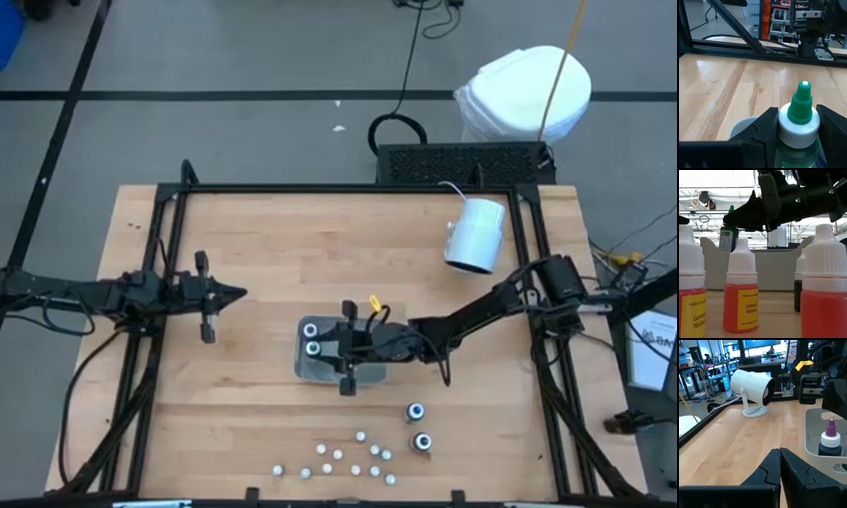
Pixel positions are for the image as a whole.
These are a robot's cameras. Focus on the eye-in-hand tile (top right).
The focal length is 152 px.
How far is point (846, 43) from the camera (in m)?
2.323
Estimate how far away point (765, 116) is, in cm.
8.3
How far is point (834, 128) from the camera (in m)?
0.075
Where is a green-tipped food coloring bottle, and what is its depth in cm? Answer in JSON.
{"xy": [800, 116], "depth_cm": 8.7}
